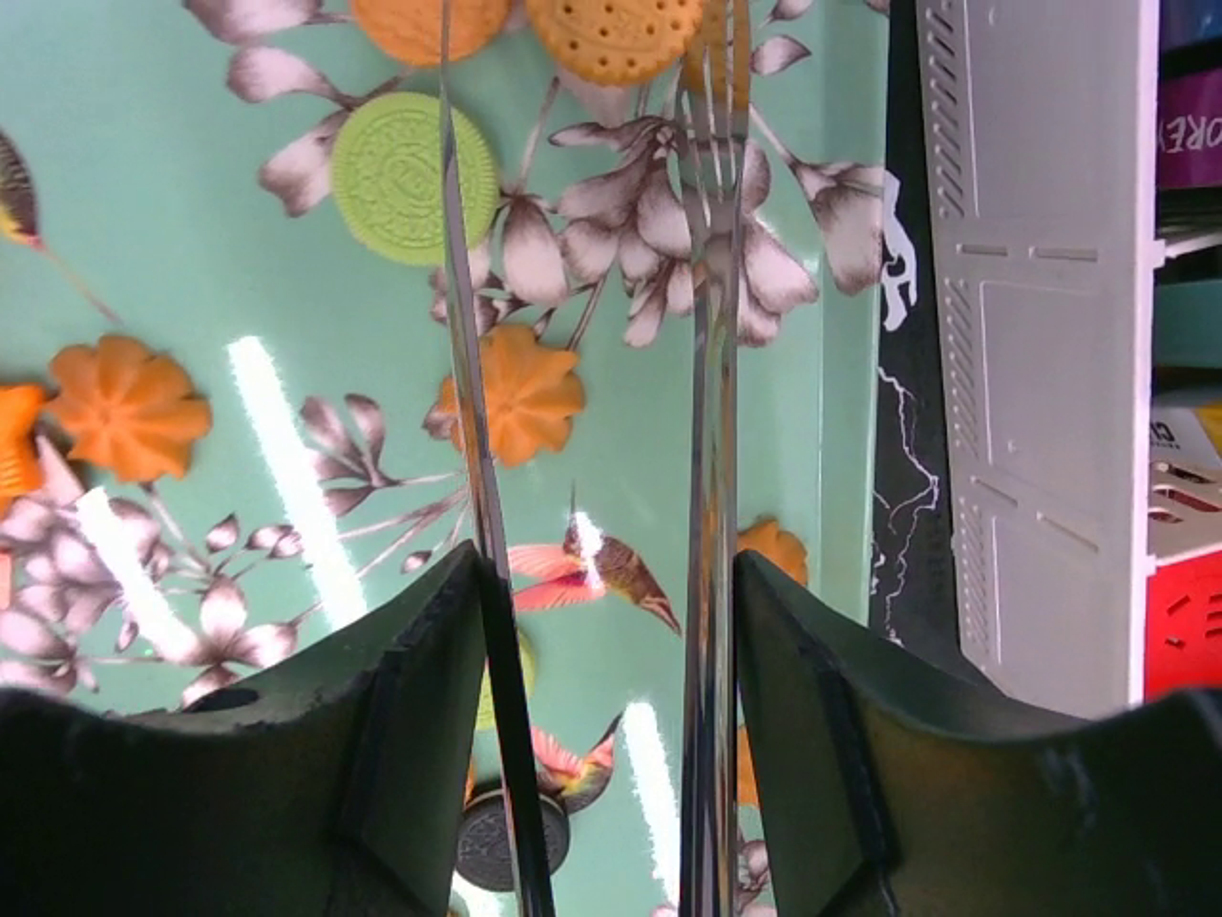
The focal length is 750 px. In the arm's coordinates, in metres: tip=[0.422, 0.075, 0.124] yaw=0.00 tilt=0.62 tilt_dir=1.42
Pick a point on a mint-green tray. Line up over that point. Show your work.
Mint-green tray: pixel (146, 153)
Going straight down, the gripper lands at: (582, 450)
Offset right in the picture ~ -0.115 m
Offset up in the picture ~ 0.088 m
Picture right, in the arm's axes = (cos(yaw), sin(yaw)) = (cos(0.00), sin(0.00)) = (1.000, 0.000)
Picture up, in the arm's axes = (-sin(yaw), cos(yaw)) = (0.000, 1.000)
Move = offset right * picture right + offset up * picture up = -0.115 * (1.000, 0.000) + 0.088 * (0.000, 1.000) = (-0.115, 0.088) m
New position = tip + move = (0.422, 0.075) + (-0.115, 0.088) = (0.307, 0.163) m
Length of the move = sqrt((-0.115)**2 + 0.088**2) = 0.145 m
Already lined up (within 0.02 m)? 0.145 >= 0.02, so no
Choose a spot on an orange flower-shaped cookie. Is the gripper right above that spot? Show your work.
Orange flower-shaped cookie: pixel (134, 415)
Going straight down, the gripper lands at: (582, 450)
Offset right in the picture ~ -0.127 m
Offset up in the picture ~ 0.018 m
Picture right, in the arm's axes = (cos(yaw), sin(yaw)) = (cos(0.00), sin(0.00)) = (1.000, 0.000)
Picture up, in the arm's axes = (-sin(yaw), cos(yaw)) = (0.000, 1.000)
Move = offset right * picture right + offset up * picture up = -0.127 * (1.000, 0.000) + 0.018 * (0.000, 1.000) = (-0.127, 0.018) m
New position = tip + move = (0.422, 0.075) + (-0.127, 0.018) = (0.295, 0.093) m
Length of the move = sqrt((-0.127)**2 + 0.018**2) = 0.128 m
Lined up (within 0.02 m)? 0.128 >= 0.02, so no
